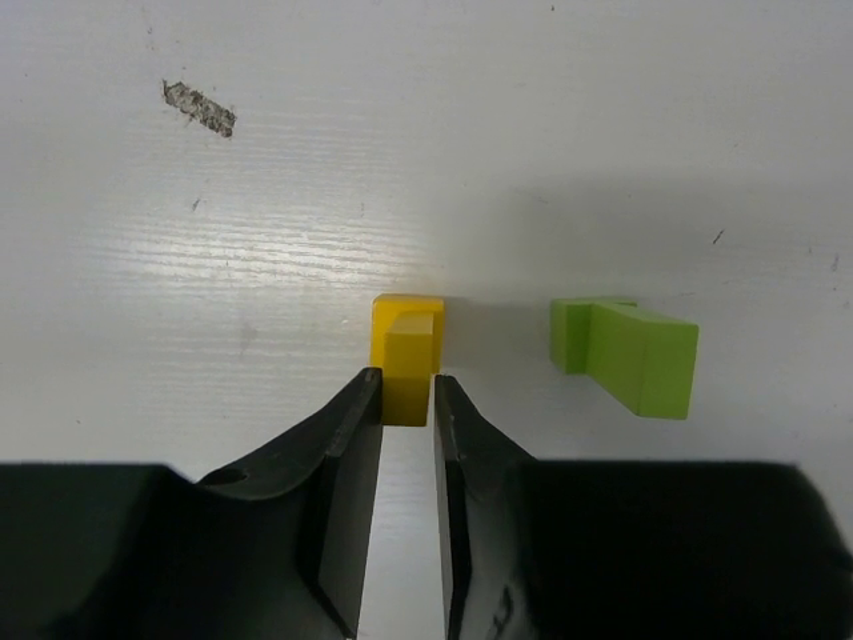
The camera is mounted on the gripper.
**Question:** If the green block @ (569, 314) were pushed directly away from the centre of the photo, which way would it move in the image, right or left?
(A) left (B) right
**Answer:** B

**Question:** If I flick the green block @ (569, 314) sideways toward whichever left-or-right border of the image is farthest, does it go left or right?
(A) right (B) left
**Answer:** B

